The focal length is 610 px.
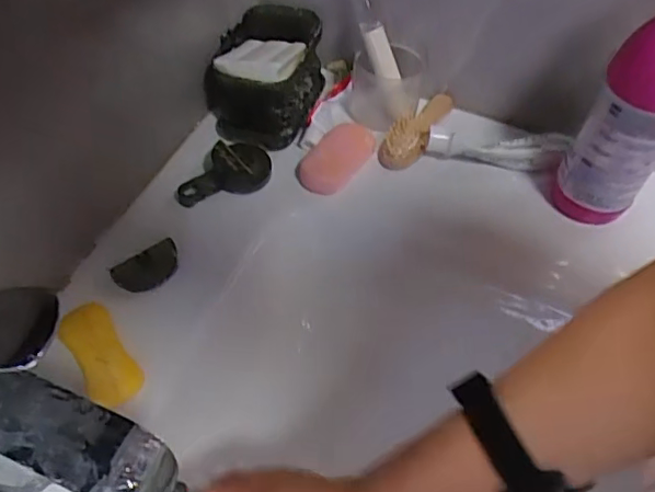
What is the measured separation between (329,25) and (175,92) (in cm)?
19.3

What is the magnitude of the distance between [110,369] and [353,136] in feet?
1.048

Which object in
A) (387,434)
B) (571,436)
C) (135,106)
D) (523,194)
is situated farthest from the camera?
(135,106)

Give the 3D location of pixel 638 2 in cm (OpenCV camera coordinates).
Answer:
(26.9, -21.1, 53.8)

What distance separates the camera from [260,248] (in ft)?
1.827

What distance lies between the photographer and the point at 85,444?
30.0cm

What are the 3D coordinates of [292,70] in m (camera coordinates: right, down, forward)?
(-0.033, -0.166, 0.583)

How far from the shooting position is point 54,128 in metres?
0.764

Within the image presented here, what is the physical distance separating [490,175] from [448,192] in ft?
0.153

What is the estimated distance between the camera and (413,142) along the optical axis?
0.612m

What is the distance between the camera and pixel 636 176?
20.64 inches

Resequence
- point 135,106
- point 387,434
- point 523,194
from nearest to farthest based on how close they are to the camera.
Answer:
point 387,434
point 523,194
point 135,106

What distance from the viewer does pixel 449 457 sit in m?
0.354

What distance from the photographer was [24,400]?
31.0 cm

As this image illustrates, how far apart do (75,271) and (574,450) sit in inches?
15.82

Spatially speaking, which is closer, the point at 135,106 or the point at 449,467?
the point at 449,467

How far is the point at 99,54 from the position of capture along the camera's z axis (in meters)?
0.685

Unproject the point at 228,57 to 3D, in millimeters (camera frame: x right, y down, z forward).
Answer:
(-93, -176, 575)

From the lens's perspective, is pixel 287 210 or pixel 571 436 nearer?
pixel 571 436

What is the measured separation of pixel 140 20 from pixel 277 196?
0.232 meters

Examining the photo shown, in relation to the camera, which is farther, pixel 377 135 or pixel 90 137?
pixel 90 137

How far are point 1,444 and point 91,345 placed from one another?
0.532 ft

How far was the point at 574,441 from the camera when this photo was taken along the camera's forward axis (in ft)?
1.075
